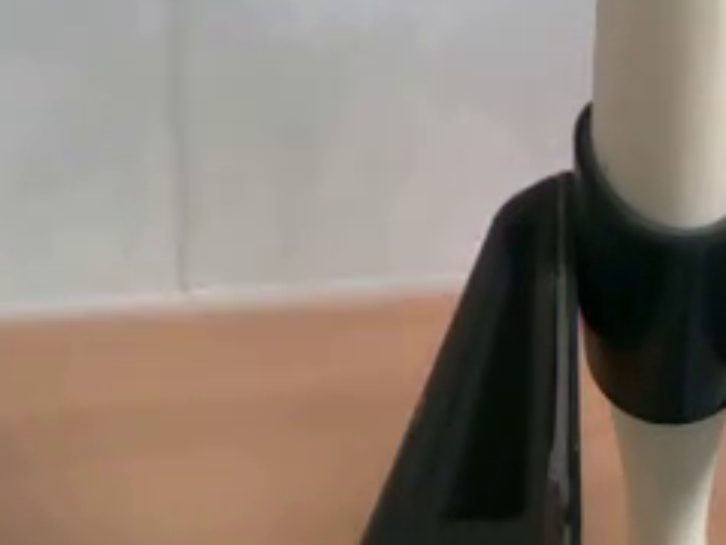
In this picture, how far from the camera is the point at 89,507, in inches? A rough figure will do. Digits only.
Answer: 24
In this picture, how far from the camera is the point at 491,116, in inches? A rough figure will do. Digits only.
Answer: 27
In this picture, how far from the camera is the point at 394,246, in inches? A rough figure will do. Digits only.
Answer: 29
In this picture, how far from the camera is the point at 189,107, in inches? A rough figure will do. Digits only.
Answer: 25
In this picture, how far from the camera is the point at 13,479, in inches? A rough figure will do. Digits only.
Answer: 24
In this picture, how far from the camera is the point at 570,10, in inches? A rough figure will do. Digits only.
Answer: 25
